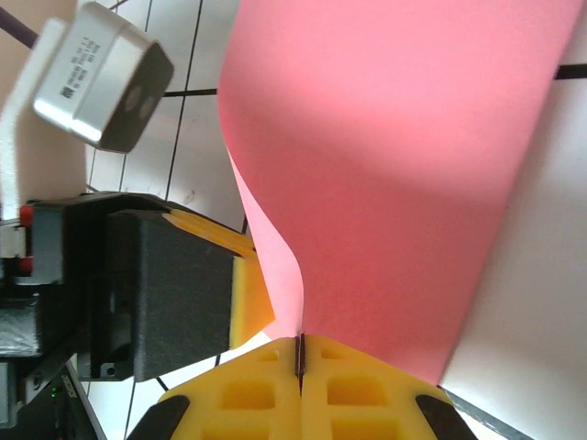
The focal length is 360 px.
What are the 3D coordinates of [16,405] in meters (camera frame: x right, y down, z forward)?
(-0.080, 0.053, 0.105)

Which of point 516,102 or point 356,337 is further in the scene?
point 356,337

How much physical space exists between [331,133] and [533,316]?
0.299 feet

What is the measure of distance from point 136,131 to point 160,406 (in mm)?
115

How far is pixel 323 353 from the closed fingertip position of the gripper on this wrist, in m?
0.014

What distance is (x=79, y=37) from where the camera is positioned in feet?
0.377

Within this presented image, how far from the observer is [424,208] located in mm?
121

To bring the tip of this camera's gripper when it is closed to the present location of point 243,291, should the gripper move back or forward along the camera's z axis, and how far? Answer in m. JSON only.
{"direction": "forward", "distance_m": 0.037}

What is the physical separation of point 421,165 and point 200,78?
18.0cm

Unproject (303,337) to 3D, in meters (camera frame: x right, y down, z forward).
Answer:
(0.002, 0.028, 0.087)

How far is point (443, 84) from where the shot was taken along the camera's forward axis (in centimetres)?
11.9

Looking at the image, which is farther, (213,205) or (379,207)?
(213,205)

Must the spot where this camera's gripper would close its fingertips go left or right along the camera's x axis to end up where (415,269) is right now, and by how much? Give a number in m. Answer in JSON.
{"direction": "right", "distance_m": 0.039}

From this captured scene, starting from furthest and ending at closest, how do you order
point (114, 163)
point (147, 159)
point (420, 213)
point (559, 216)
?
1. point (114, 163)
2. point (147, 159)
3. point (420, 213)
4. point (559, 216)

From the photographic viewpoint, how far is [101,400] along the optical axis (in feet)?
1.100

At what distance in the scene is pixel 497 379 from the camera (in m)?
0.104

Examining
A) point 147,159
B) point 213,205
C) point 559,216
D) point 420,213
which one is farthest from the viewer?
point 147,159

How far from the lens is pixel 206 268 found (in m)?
0.127

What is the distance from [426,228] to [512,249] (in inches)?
1.01

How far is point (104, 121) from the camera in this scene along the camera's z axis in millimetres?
119

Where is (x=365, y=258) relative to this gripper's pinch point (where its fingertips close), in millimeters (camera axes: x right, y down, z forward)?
(24, -22, 38)

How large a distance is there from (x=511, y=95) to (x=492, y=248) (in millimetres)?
45

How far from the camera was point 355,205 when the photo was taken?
0.135 metres

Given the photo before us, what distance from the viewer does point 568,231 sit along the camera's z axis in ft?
0.311

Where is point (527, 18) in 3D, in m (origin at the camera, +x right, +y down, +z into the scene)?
(0.068, -0.060, 0.104)

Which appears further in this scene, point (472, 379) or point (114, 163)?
point (114, 163)

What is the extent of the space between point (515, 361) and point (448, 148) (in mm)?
66
